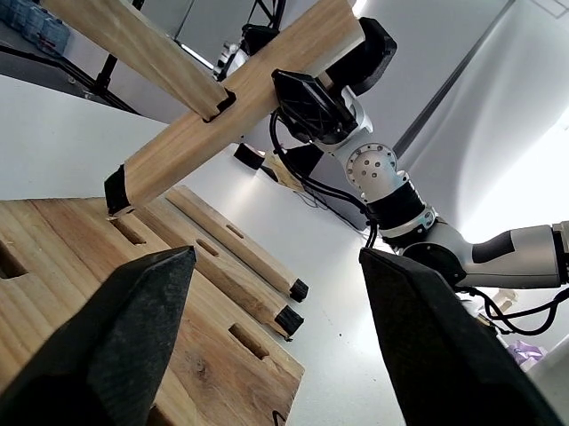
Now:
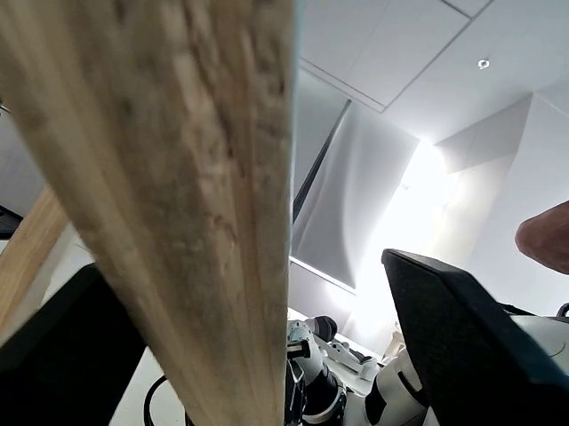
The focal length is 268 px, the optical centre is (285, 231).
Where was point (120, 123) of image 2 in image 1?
moved
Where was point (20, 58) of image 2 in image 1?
moved
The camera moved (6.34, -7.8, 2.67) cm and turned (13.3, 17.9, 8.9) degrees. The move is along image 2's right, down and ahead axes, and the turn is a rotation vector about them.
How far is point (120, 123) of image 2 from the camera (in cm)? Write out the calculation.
In image 1: it moved, so can't triangulate
Depth: about 3.8 cm
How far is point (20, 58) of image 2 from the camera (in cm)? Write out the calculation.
In image 1: it moved, so can't triangulate
Depth: about 3.3 cm
